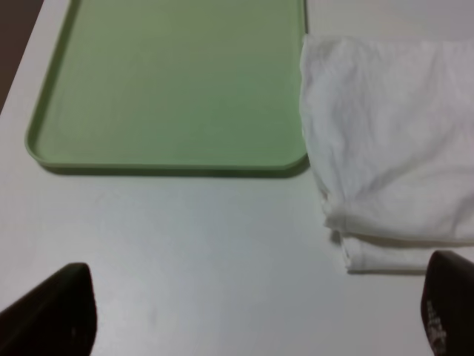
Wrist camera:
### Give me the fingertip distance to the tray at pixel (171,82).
34.6 cm

